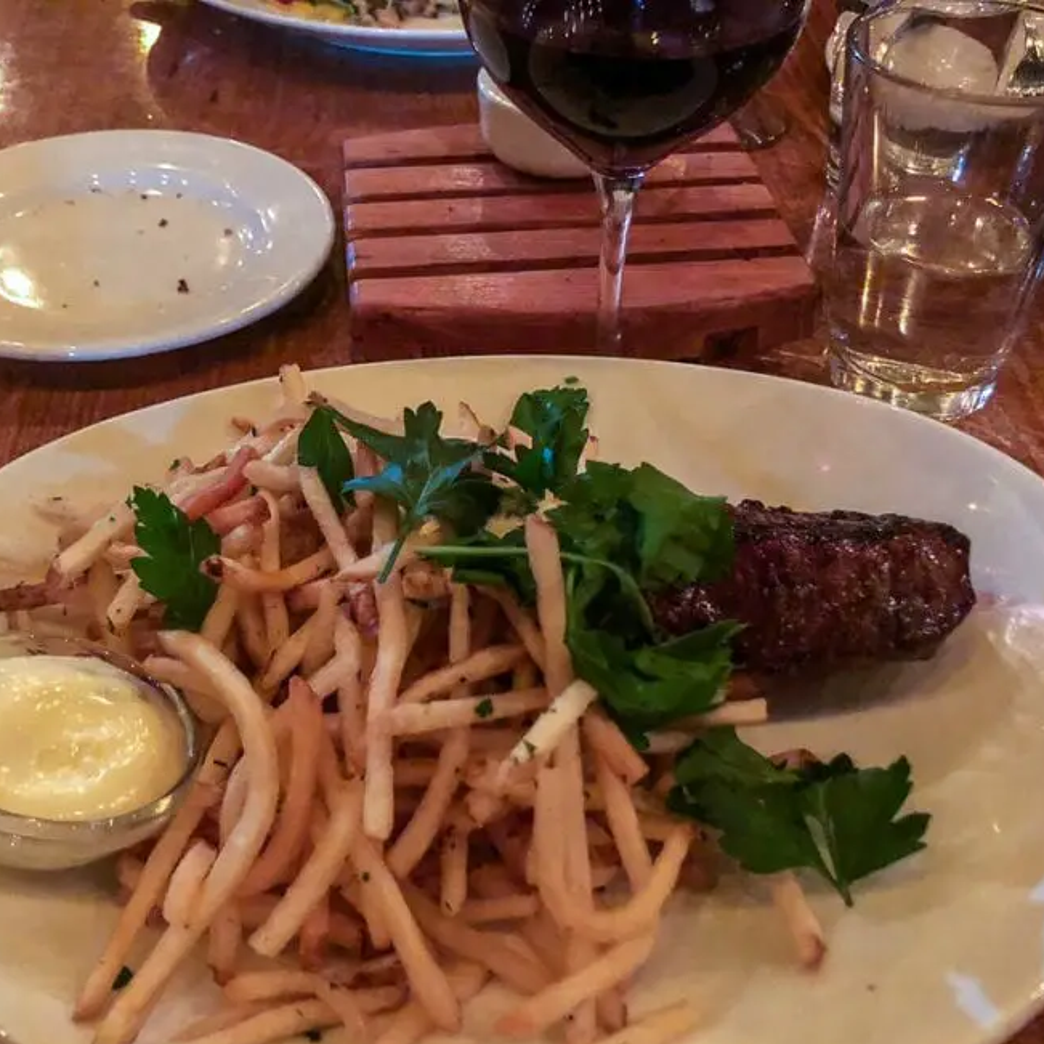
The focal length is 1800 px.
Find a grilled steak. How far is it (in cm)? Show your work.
Pixel: (828, 590)
Edge pixels: (651, 603), (971, 579)
Apparent size = sqrt((971 - 651)**2 + (603 - 579)**2) = 321 px
Real size ~ 8.1 cm
Distance = focal length * real size / apparent size = 1800 * 8.1 / 321 = 45.4 cm
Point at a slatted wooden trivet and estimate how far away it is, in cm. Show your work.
Pixel: (544, 254)
Edge pixels: (347, 241), (810, 273)
Apparent size = sqrt((810 - 347)**2 + (273 - 241)**2) = 464 px
Real size ~ 15.9 cm
Distance = focal length * real size / apparent size = 1800 * 15.9 / 464 = 61.7 cm
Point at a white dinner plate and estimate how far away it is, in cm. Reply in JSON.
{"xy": [778, 1028], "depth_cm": 38.3}
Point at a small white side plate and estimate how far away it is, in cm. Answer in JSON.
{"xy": [101, 246], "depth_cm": 65.9}
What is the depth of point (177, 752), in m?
0.426
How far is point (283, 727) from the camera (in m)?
0.411
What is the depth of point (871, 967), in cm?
39.4
